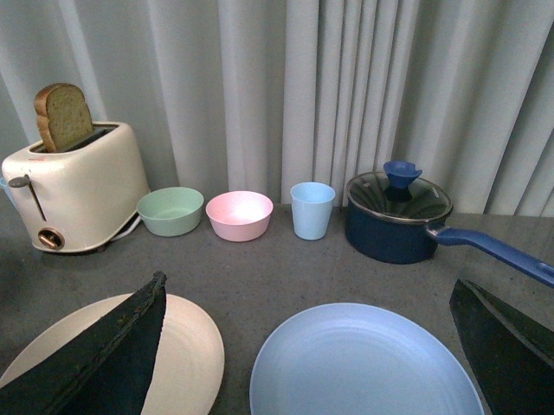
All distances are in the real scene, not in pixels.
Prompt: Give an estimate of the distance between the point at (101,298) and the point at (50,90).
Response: approx. 32.1 cm

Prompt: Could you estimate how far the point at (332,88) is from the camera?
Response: approx. 57.7 cm

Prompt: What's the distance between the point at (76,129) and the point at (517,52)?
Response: approx. 72.7 cm

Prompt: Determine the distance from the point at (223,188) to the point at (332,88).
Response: approx. 29.9 cm

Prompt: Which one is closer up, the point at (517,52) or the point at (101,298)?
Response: the point at (101,298)

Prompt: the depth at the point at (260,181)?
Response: approx. 68.9 cm

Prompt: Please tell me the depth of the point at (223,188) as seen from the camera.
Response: approx. 72.7 cm

